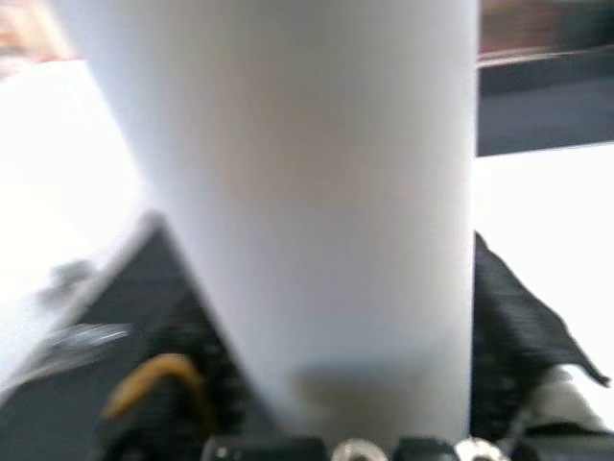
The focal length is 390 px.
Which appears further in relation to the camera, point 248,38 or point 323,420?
point 323,420

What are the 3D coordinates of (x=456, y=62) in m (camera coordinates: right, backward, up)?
(0.018, -0.046, 0.020)

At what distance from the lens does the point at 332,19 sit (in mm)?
40

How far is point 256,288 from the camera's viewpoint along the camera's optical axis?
60mm

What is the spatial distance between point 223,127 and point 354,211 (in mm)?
19

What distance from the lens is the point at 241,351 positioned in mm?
64

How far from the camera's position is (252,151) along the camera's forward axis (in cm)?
4.6

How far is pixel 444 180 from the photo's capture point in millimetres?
53

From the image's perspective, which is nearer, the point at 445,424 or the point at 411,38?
the point at 411,38

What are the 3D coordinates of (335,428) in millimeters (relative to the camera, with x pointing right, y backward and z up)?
(4, -63, -33)

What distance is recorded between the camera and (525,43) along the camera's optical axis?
0.792 meters

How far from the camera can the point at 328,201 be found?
0.162ft

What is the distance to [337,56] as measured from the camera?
0.133 feet

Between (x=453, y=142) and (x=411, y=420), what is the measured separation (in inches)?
1.69

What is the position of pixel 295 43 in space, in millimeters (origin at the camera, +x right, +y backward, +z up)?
(-1, -40, 19)

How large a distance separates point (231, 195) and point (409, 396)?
41 mm

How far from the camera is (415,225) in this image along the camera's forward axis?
5.4 cm

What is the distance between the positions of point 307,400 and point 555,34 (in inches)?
38.03

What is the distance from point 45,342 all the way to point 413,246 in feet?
1.275
